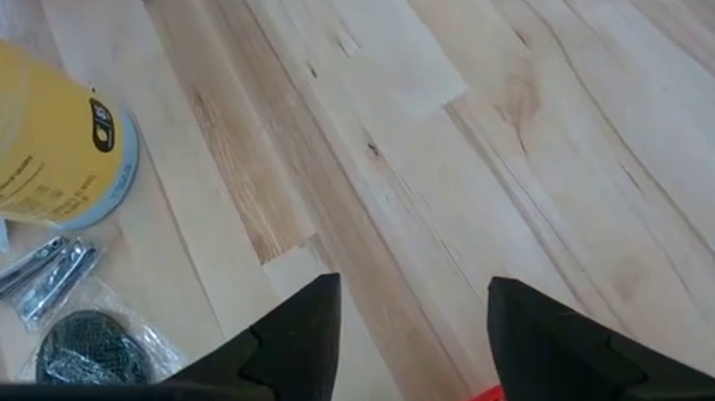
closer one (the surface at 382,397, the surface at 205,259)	surface at 382,397
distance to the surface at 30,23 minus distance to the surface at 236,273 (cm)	11.7
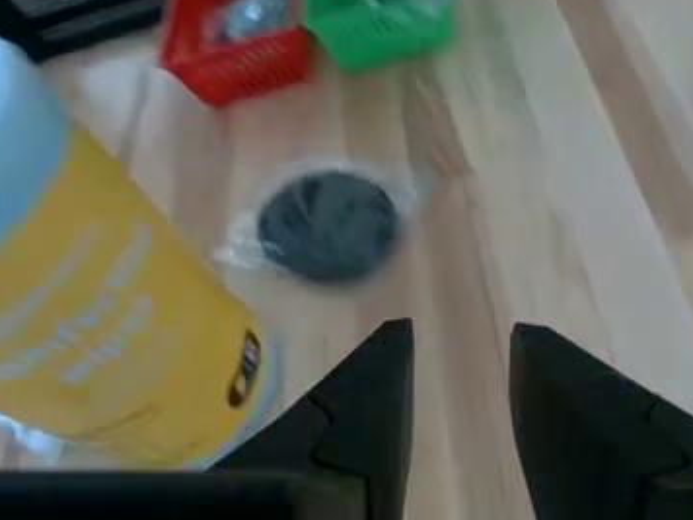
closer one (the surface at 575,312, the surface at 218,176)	surface at 575,312
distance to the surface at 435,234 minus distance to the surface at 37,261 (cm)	16.7
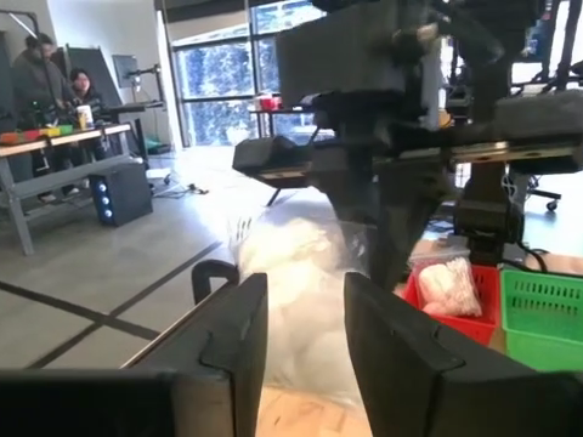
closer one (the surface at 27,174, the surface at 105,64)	surface at 27,174
